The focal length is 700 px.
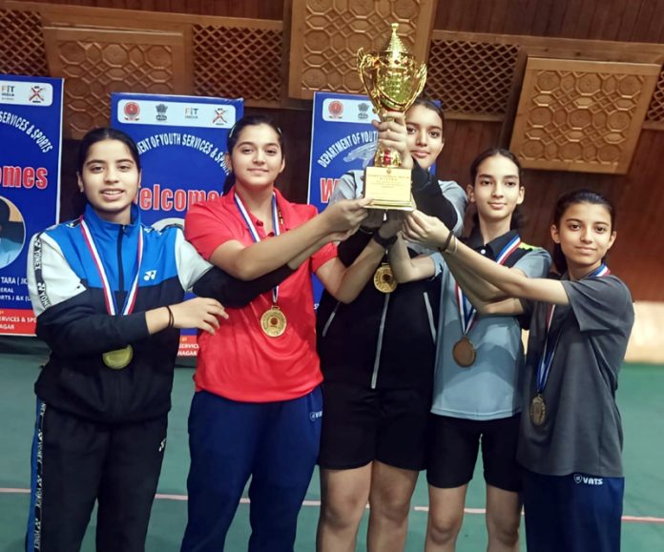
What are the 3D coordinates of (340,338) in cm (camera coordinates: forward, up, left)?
(220, -20, -3)

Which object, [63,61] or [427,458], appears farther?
[63,61]

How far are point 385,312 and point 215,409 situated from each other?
1.96ft

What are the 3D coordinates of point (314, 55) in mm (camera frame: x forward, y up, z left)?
(4938, 1552, 124)

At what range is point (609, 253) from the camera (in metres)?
5.93

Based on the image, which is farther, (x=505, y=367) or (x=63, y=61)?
(x=63, y=61)

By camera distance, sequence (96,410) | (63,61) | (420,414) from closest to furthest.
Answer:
(96,410), (420,414), (63,61)

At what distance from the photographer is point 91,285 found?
1.90 m

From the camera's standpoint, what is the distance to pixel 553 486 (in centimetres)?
209

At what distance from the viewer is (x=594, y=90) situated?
5.05 m

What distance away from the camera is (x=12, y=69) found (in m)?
5.06

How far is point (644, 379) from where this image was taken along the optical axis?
530cm

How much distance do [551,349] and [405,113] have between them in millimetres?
870

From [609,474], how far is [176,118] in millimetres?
3769

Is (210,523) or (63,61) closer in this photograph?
(210,523)

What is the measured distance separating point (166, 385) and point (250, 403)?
244mm

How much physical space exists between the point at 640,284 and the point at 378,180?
16.1ft

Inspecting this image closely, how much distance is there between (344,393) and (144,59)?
3611mm

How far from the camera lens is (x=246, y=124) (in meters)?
2.07

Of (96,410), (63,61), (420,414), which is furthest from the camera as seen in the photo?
(63,61)

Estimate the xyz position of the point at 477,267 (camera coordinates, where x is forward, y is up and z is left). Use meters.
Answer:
(2.03, 0.02, -0.42)

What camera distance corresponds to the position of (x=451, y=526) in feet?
7.39

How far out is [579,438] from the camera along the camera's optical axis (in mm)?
2031
